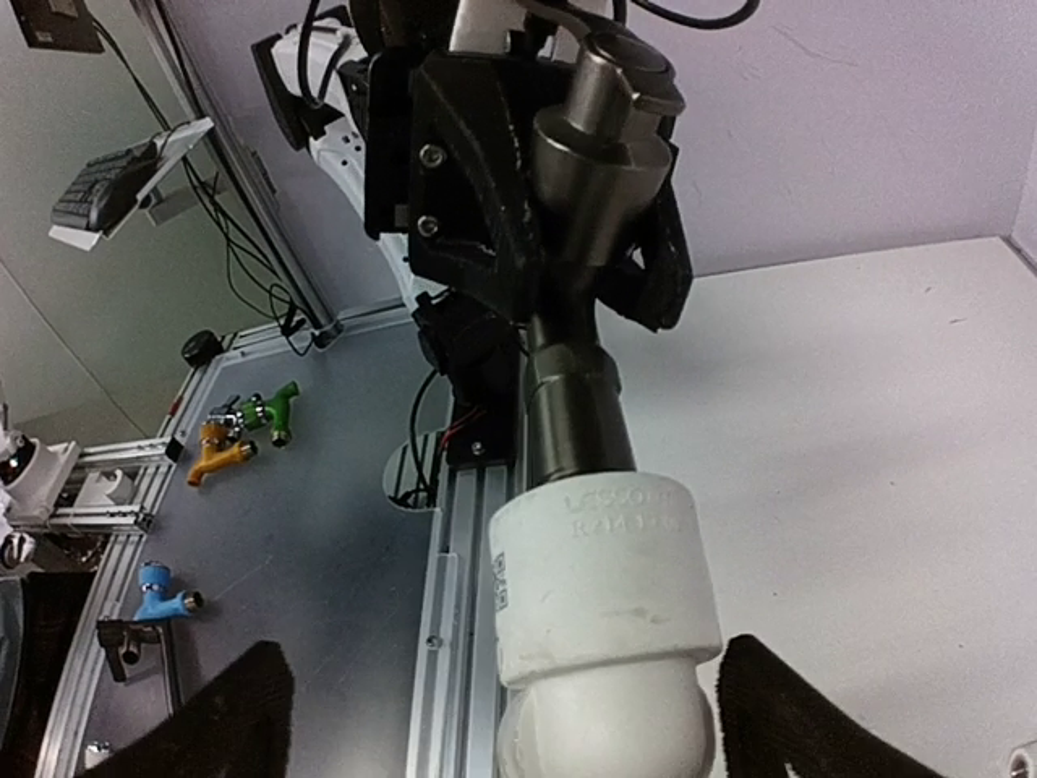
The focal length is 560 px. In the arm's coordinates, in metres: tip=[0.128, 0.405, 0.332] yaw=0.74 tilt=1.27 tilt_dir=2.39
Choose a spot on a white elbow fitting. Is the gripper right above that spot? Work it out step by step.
White elbow fitting: pixel (606, 608)
Where the gripper would land: (518, 669)
Offset right in the image ≈ 0.018 m
Offset up in the image ≈ -0.001 m
Image right, in the arm's axes = (cos(yaw), sin(yaw)) = (cos(0.74), sin(0.74)) = (0.738, 0.674)
Image up, in the arm's axes = (-sin(yaw), cos(yaw)) = (-0.674, 0.738)
Move = offset right × image right + offset up × image up = 0.018 × (0.738, 0.674) + (-0.001) × (-0.674, 0.738) = (0.014, 0.011) m
Goal = tip + move = (0.128, 0.405) + (0.014, 0.011) = (0.142, 0.416) m
Distance to move = √(0.014² + 0.011²) = 0.018 m
Lined up (within 0.02 m)? 0.018 < 0.02, so yes
